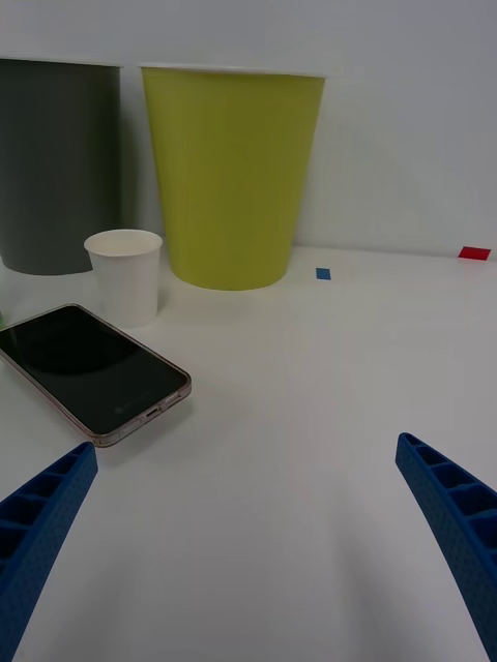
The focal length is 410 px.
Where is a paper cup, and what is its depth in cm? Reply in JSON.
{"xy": [126, 272], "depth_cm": 36.8}
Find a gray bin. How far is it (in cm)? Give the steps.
Location: (59, 141)
Opposite edges: (60, 63), (60, 273)
Size in pixels = 273 - 63 = 210 px
Real size ≈ 22.6 cm
Distance = focal length × real size / size in pixels = 410 × 22.6 / 210 = 44.1 cm
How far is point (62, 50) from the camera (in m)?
0.518
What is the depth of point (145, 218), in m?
0.624
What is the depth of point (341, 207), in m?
0.606
